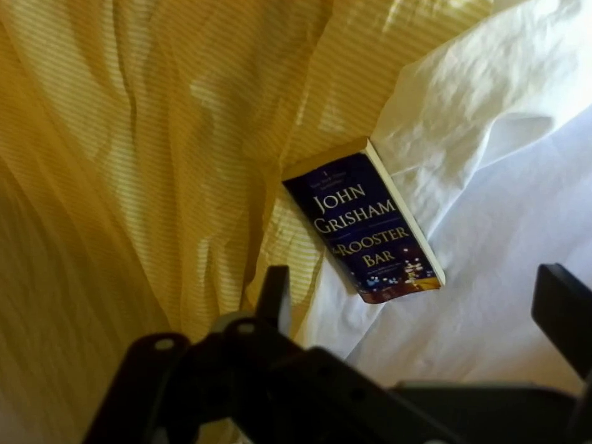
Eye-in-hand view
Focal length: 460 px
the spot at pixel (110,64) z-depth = 0.592 metres.
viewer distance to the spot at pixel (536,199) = 0.437 metres.
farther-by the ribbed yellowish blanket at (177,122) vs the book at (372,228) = 0.102 metres.
